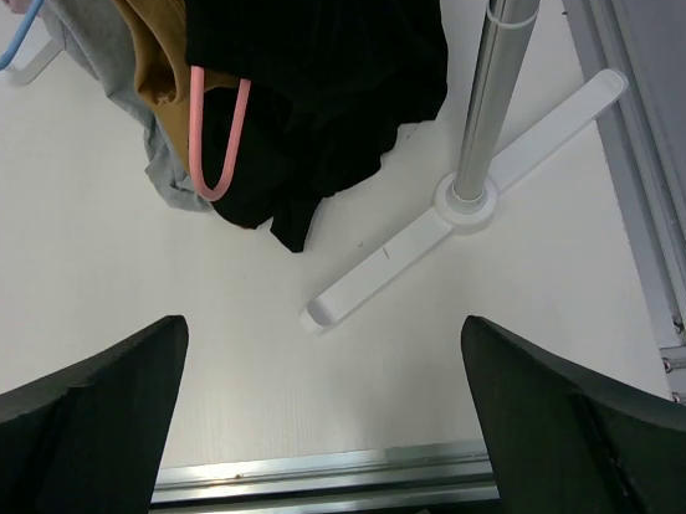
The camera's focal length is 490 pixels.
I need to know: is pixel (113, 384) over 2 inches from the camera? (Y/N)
Y

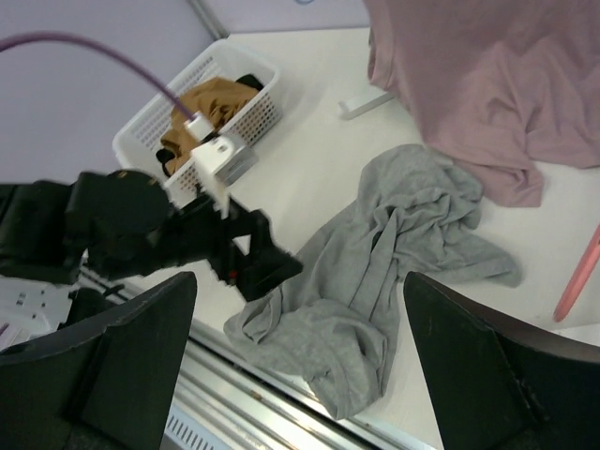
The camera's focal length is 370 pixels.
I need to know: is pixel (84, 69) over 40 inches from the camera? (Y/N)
N

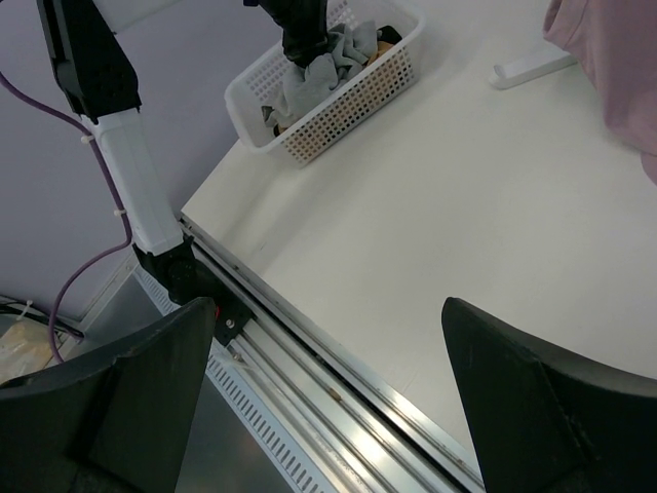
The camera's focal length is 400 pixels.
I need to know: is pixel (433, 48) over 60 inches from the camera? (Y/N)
N

